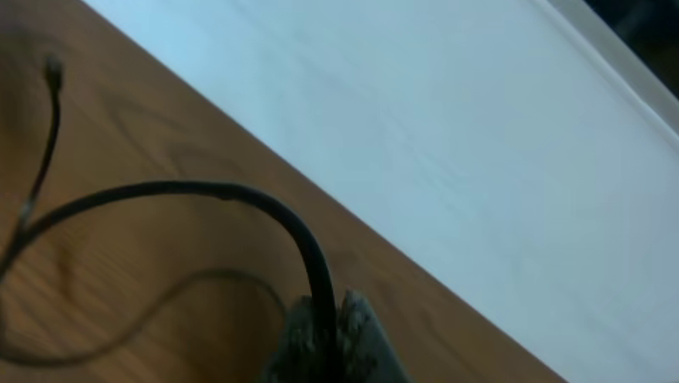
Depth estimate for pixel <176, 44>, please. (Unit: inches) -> Approx. 22 in.
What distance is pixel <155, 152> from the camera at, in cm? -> Approx. 52 cm.
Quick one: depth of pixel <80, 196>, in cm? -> Approx. 44 cm.
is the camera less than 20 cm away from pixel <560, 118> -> Nope.
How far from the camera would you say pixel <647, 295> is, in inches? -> Approx. 25 in.
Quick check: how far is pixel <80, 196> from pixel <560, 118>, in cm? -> Approx. 51 cm.
